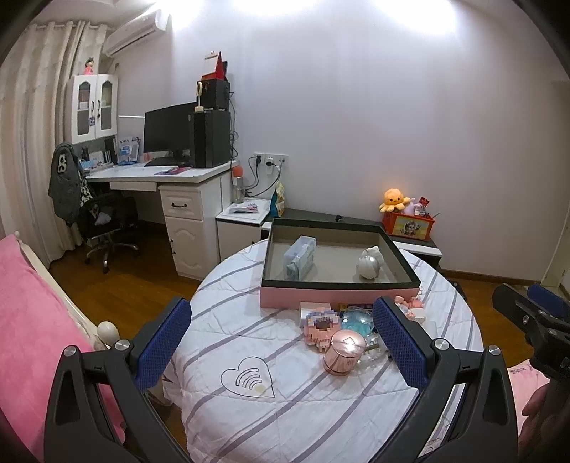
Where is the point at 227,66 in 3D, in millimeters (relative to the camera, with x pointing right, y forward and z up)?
(-386, 1225, 1229)

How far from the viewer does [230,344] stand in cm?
27.5

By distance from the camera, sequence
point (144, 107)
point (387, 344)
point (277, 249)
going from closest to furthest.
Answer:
point (387, 344), point (277, 249), point (144, 107)

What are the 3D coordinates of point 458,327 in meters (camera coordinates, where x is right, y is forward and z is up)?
(0.334, 0.280, -0.174)

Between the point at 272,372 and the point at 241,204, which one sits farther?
the point at 241,204

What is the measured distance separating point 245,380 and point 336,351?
11.7cm

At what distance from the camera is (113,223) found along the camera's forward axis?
1.363 m

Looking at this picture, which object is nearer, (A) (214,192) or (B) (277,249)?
(B) (277,249)

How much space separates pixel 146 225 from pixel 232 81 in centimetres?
164.3

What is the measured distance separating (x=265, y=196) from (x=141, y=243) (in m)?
1.261

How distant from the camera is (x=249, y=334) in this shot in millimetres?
295

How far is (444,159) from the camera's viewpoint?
1174 mm

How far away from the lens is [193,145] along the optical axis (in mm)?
1200

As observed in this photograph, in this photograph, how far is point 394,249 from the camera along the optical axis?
1.429ft

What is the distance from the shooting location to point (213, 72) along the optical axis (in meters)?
1.047

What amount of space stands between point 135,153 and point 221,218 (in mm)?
1251

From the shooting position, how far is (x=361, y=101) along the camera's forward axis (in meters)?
1.169

